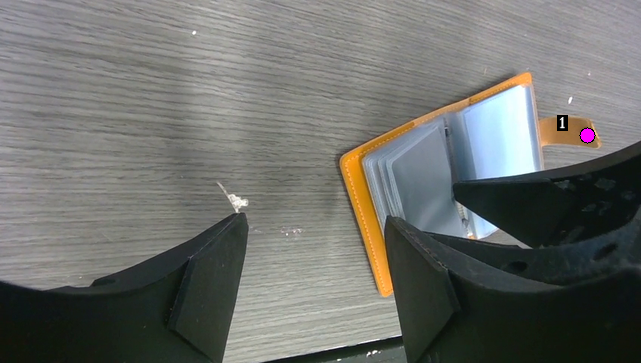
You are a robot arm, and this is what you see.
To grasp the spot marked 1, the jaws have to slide right.
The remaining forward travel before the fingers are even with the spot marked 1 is 0.082 m.
